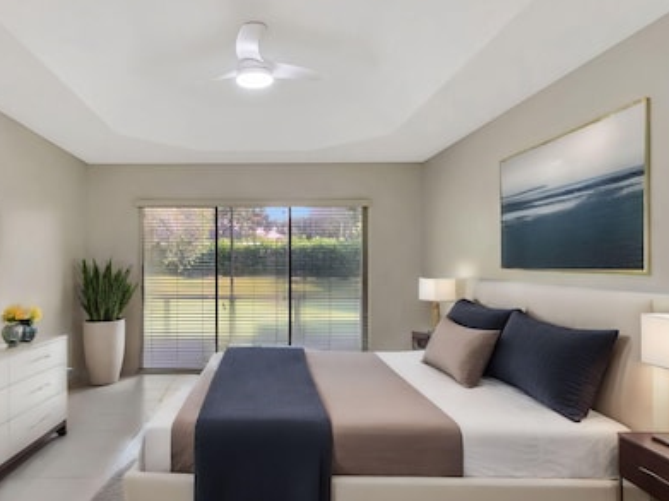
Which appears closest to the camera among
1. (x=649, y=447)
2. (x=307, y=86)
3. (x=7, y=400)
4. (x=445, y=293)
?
(x=649, y=447)

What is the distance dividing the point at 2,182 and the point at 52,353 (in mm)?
1372

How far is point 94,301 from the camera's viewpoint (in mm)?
4478

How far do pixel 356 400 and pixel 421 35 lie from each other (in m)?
2.11

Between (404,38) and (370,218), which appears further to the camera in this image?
(370,218)

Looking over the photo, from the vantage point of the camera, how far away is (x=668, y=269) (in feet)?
7.99

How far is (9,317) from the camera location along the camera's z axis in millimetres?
2839

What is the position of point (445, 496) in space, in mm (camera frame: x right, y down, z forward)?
(465, 1081, 2066)

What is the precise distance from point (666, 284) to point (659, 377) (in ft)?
1.45

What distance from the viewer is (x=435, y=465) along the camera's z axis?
2.09 metres

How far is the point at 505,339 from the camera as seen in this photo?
304cm

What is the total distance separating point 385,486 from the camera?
2.03 m

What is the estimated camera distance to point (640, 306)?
2417mm

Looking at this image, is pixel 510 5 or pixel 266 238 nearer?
pixel 510 5

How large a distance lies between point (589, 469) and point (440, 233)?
10.0 feet

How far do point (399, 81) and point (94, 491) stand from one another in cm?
333

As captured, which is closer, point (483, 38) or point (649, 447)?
point (649, 447)

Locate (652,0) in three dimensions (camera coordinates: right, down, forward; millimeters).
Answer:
(1362, -1092, 2316)

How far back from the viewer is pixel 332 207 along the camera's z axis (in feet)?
17.7

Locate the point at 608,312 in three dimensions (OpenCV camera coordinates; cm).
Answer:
(137, 32, 260)

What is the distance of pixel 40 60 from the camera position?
8.16ft

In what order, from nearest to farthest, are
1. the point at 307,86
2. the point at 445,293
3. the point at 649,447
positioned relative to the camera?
the point at 649,447
the point at 307,86
the point at 445,293

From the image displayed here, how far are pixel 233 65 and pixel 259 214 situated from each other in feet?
7.49
